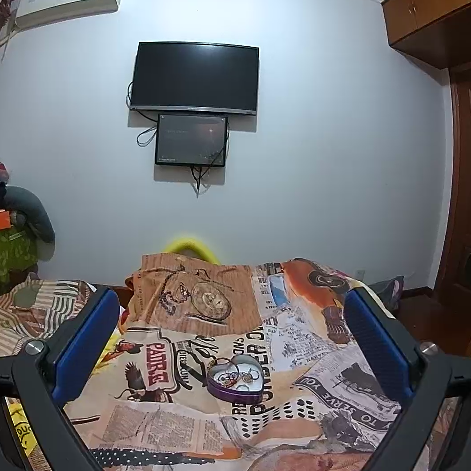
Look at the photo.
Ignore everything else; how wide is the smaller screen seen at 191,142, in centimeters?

Roughly 39.2cm.

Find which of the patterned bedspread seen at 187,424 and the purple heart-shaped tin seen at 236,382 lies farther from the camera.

The purple heart-shaped tin is farther.

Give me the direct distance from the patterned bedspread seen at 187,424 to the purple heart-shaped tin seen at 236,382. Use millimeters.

Somewhere around 120mm.

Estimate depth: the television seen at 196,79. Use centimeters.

The depth is 143.4cm.

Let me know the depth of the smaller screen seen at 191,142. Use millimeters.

The camera is 1479mm from the smaller screen seen at 191,142.

